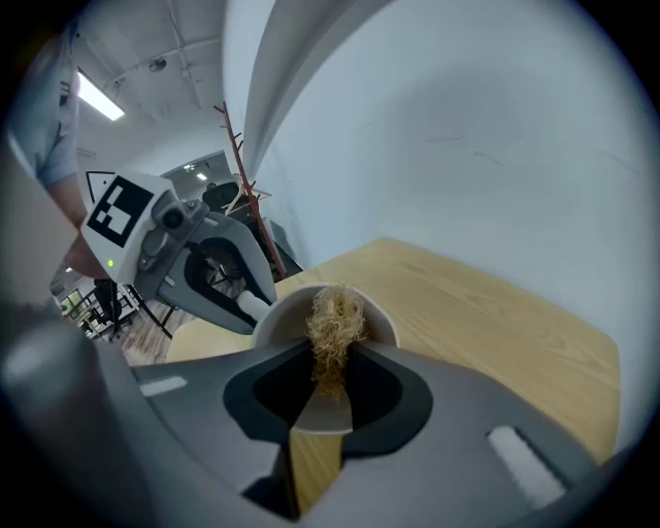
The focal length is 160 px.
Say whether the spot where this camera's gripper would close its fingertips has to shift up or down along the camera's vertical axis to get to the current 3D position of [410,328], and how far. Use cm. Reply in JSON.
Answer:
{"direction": "down", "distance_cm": 3.9}

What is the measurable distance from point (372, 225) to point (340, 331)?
1.459 feet

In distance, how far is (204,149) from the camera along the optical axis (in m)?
1.86

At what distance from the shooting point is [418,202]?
31.4 cm

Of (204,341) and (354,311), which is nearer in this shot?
(354,311)

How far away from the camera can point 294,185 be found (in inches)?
34.38

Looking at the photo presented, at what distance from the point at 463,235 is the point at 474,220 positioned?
0.04 metres

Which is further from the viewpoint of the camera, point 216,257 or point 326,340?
point 216,257

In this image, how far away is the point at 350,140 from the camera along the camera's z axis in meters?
0.38

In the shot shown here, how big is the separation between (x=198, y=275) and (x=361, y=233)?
1.663ft

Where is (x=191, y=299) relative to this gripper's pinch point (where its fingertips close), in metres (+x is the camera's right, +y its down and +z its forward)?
(-0.107, -0.023, -0.008)

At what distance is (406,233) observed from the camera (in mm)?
382

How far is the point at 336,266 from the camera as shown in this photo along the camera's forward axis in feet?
1.21

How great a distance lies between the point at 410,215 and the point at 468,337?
0.949 ft

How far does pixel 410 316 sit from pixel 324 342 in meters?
0.18

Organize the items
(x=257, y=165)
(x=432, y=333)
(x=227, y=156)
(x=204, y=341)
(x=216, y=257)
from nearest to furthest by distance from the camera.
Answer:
(x=216, y=257) → (x=432, y=333) → (x=204, y=341) → (x=257, y=165) → (x=227, y=156)

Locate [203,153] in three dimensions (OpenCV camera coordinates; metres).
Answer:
(-2.263, -1.933, 1.917)

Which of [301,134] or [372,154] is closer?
[372,154]

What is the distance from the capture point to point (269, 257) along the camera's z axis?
1.40m

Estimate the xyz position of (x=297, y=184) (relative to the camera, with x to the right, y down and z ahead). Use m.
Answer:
(-0.199, -0.451, 0.821)

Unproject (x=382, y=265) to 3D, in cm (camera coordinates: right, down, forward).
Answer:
(11.0, 0.6, 33.5)

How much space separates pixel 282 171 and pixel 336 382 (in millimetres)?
1171

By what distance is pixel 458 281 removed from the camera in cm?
24.2

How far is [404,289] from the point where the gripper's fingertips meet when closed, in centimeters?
20.6

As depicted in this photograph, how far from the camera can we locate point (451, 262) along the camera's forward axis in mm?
290

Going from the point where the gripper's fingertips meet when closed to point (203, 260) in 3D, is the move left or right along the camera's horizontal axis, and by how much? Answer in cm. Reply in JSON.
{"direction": "left", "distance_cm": 11.6}

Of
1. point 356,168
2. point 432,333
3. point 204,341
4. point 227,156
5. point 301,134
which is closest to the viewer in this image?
point 432,333
